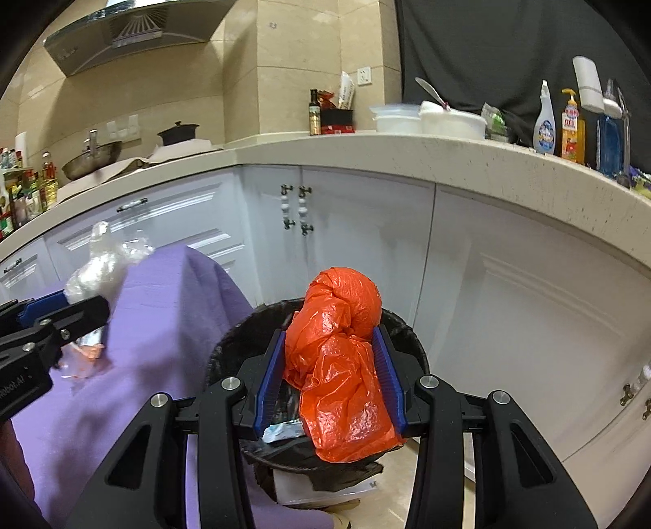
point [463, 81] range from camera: 600 mm
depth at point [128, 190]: 570 mm
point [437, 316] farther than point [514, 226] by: 149 mm
